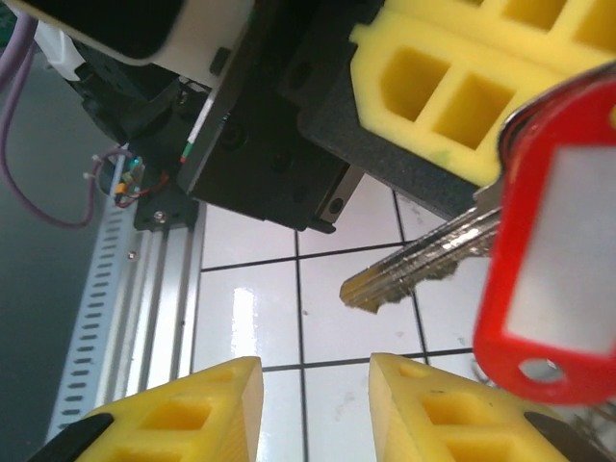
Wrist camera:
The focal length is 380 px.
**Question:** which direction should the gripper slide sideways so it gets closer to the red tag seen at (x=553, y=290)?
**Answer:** Right.

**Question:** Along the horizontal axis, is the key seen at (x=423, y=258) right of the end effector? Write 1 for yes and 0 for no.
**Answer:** 1

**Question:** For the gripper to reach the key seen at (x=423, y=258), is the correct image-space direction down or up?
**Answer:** Up.

